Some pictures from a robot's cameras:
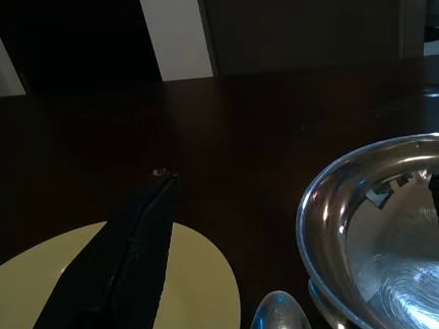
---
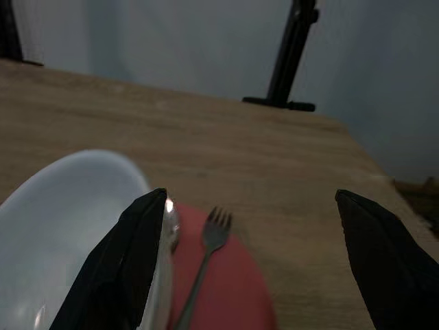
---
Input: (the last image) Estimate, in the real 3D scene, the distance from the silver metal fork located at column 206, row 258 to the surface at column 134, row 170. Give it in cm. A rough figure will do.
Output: 9 centimeters.
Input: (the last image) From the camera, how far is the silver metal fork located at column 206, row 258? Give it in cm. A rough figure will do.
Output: 21 centimeters.
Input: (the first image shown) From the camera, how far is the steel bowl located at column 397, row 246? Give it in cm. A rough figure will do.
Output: 23 centimeters.
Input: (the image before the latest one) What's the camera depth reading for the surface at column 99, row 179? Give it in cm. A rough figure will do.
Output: 44 centimeters.
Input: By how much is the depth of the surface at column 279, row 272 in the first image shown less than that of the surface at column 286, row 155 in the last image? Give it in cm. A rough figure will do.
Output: 15 centimeters.
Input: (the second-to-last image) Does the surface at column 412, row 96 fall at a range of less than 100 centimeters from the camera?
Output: Yes.
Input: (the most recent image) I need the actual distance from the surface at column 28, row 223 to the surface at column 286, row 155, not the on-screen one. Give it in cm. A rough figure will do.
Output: 34 centimeters.
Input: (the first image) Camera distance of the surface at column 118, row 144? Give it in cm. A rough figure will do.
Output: 51 centimeters.
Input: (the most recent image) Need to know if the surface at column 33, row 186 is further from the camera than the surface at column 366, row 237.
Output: Yes.
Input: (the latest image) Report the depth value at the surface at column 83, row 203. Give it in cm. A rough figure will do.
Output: 17 centimeters.
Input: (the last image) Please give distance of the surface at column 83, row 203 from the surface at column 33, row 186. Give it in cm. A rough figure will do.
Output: 3 centimeters.
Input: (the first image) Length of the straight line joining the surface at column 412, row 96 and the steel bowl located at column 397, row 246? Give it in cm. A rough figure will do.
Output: 27 centimeters.
